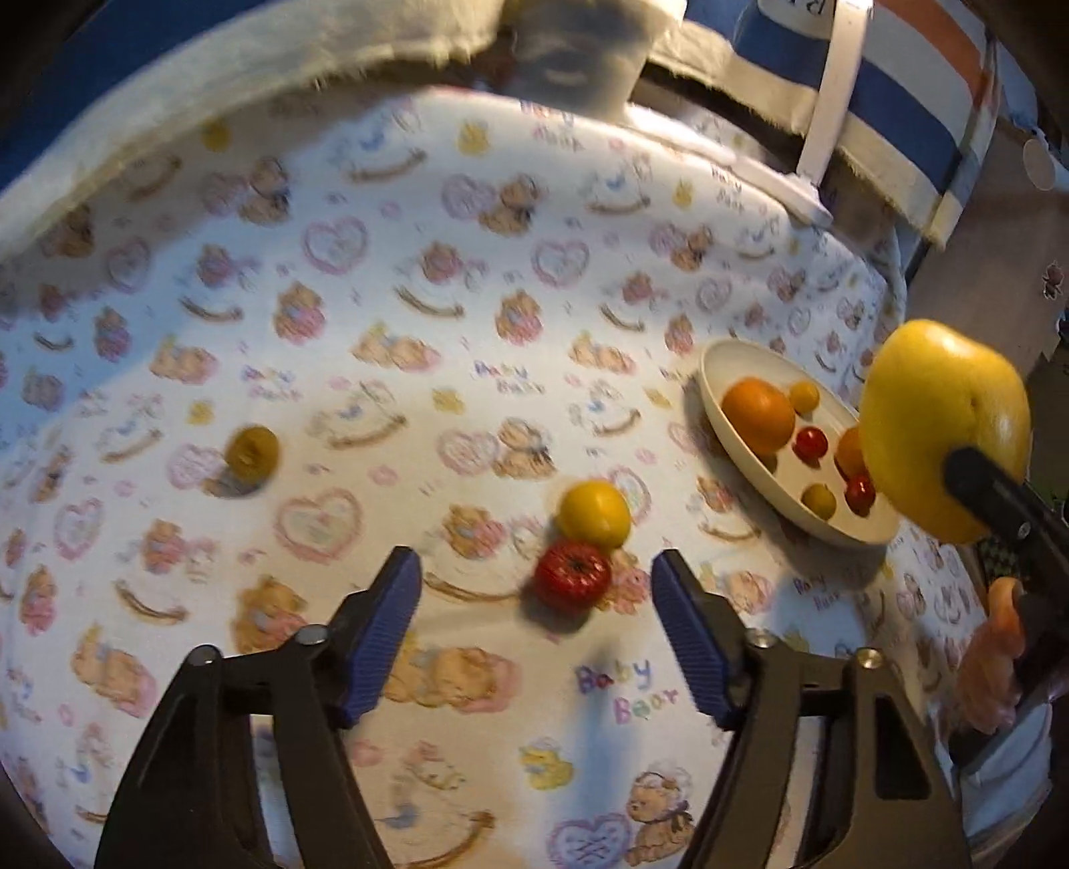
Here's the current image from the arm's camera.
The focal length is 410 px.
Question: Viewing this photo upside down, on which side of the small olive-yellow round fruit @ (252,453) does the smooth yellow tomato @ (595,515) appear: left or right?
Answer: left

Question: If the small olive-yellow round fruit @ (252,453) were moved to the other side of the ribbed red tomato @ (573,575), which way would it travel in the picture, right or left?
Answer: right

